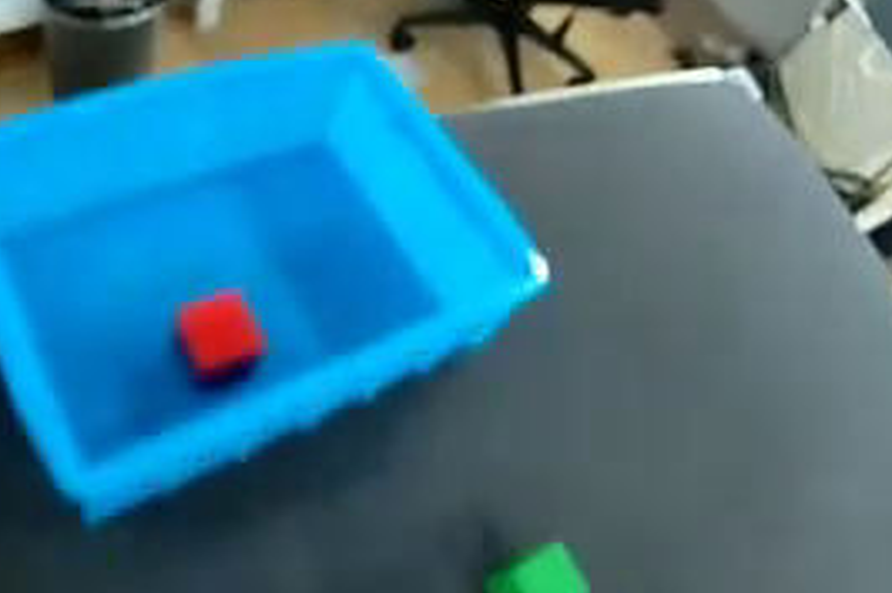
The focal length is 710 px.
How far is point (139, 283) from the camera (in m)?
0.33
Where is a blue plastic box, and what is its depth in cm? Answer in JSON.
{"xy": [290, 179], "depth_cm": 38.3}
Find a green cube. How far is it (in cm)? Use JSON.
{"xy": [541, 587], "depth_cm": 29.2}
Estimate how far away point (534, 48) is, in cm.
181.7
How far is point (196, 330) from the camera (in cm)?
29.6
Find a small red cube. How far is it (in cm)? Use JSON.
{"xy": [223, 336], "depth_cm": 29.8}
